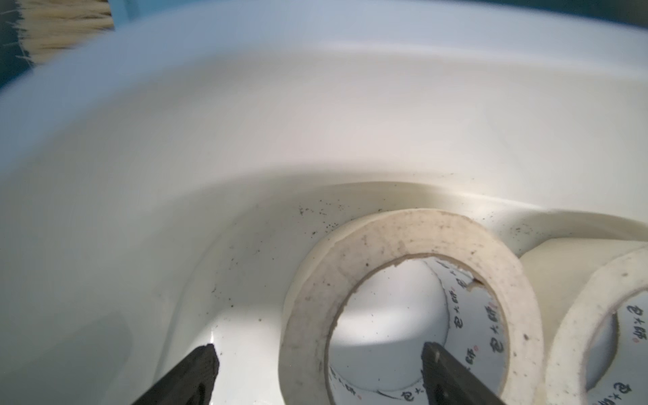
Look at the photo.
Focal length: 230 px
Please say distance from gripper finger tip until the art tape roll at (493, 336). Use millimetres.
82

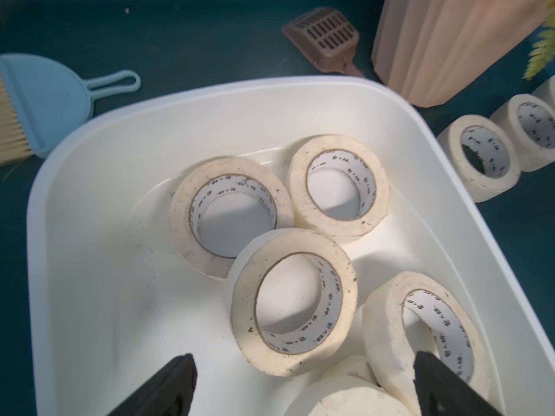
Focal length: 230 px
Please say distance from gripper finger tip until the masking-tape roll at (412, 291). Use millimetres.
165

